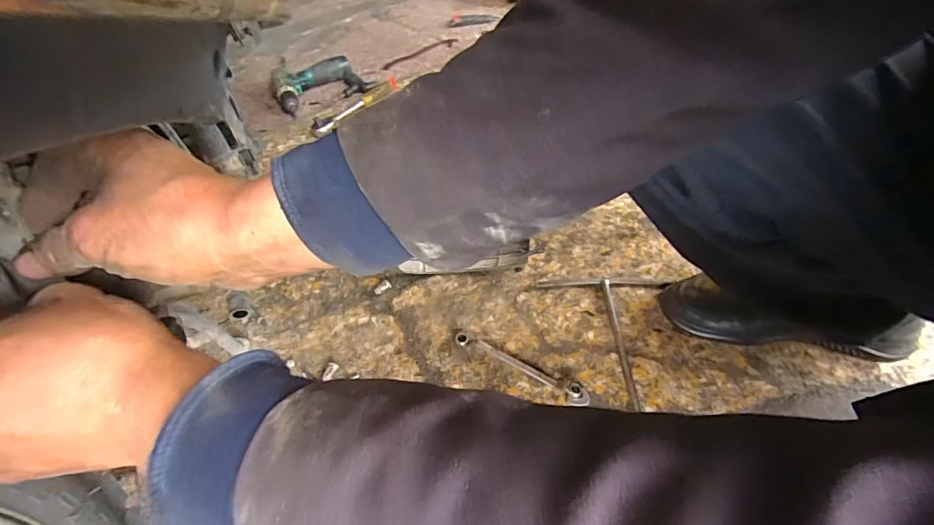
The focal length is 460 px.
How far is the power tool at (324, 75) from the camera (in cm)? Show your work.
Edges: (284, 112), (373, 82)
Physical size across the line of sight ≈ 23.1 cm
Size in pixels = √((373 - 284)² + (112 - 82)²) = 94 px
Depth = focal length × physical size / size in pixels = 460 × 23.1 / 94 = 113.0 cm
